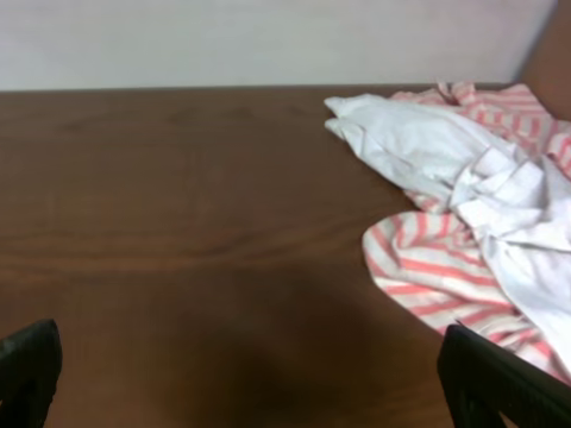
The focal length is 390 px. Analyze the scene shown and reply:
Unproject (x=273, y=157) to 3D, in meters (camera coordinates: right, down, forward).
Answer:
(-0.016, -0.069, 0.469)

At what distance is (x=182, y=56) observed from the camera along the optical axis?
0.547 meters

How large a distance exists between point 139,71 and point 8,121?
0.620 ft

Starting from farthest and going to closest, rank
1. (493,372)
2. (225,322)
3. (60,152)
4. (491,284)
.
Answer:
(60,152) > (491,284) > (225,322) > (493,372)

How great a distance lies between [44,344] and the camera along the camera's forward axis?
8.1 cm

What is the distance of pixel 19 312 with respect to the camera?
28.6 centimetres

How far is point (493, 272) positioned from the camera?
344 millimetres

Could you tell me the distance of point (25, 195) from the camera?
0.377 metres

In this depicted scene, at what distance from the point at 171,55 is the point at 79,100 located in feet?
0.484

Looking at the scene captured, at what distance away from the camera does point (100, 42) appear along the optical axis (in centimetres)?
51.0

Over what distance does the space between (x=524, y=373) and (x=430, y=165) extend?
1.343ft

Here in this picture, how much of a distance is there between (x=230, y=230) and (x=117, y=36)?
34.2 centimetres

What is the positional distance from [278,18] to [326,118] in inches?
6.14

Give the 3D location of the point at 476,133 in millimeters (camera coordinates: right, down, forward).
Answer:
(224, -95, 477)

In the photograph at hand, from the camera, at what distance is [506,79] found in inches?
27.03

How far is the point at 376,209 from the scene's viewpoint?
0.421 meters

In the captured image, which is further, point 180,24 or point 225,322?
point 180,24

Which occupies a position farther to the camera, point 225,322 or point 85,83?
point 85,83

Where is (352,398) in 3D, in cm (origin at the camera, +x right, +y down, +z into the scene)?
(4.6, 12.9, 27.5)

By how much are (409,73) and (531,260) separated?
1.288ft

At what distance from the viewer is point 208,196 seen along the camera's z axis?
1.338 feet

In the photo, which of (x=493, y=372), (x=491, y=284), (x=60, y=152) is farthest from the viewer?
(x=60, y=152)

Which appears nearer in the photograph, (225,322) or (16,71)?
(225,322)
